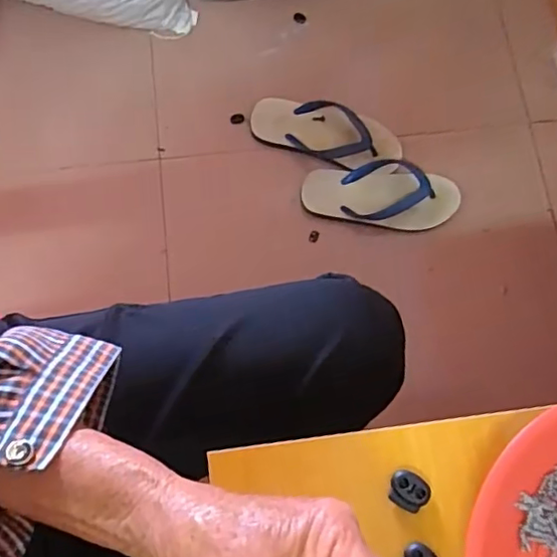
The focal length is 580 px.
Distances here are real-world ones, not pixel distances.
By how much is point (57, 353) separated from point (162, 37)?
30.06 inches

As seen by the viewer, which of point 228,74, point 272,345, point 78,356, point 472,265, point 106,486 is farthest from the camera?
point 228,74

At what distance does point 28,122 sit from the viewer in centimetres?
96.8

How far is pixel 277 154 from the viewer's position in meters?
0.898

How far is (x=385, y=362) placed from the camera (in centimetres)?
43.8

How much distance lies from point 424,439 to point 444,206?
1.969ft

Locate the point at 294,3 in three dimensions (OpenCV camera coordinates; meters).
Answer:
(0.026, -0.454, 0.961)

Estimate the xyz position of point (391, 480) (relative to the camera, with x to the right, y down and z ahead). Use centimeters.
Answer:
(6.2, 11.0, 31.8)

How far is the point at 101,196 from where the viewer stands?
88.5cm

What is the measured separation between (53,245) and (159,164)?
201 mm

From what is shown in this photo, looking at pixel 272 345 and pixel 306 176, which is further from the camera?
pixel 306 176

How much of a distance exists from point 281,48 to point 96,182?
1.235 ft

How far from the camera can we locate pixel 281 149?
89.9cm

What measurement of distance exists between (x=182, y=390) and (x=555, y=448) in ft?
0.748

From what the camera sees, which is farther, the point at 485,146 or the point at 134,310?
the point at 485,146

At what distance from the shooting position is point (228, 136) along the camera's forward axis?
3.004 feet

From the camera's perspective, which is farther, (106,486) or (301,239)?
(301,239)

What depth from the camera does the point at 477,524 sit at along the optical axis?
0.959 ft

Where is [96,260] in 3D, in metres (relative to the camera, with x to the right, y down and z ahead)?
(-0.274, -0.026, 0.873)

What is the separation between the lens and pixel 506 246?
2.852 feet

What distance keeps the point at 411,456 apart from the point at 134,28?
2.802 feet

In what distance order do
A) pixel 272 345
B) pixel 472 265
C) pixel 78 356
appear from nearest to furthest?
1. pixel 78 356
2. pixel 272 345
3. pixel 472 265

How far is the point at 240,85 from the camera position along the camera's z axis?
0.970 metres
